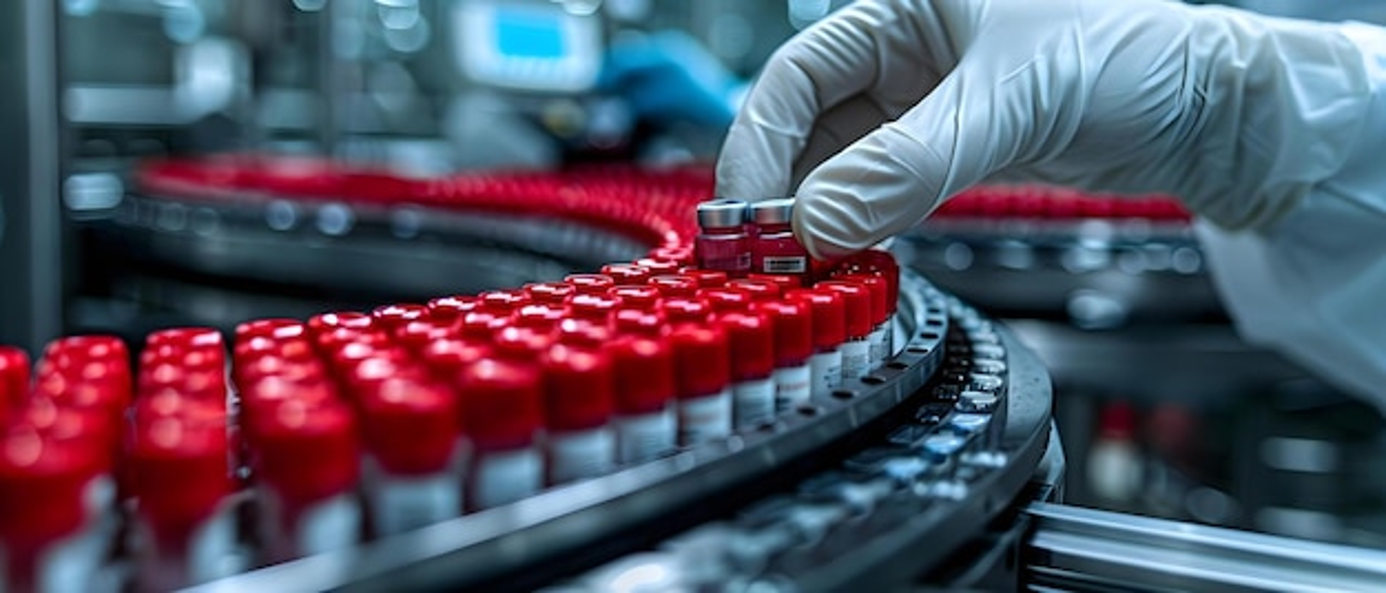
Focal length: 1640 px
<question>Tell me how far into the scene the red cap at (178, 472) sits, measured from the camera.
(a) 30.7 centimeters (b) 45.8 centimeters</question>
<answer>a</answer>
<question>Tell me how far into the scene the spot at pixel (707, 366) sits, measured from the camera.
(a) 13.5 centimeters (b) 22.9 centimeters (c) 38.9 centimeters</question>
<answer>c</answer>
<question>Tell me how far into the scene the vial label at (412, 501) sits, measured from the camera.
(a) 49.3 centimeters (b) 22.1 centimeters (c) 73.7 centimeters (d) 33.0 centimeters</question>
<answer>d</answer>
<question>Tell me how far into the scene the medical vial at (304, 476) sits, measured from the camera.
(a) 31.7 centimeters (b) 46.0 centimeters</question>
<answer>a</answer>
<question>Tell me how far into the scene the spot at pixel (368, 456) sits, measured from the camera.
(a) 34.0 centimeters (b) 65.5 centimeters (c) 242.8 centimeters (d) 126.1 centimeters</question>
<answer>a</answer>
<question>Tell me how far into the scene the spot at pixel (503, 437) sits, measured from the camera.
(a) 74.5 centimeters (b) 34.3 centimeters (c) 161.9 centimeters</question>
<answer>b</answer>
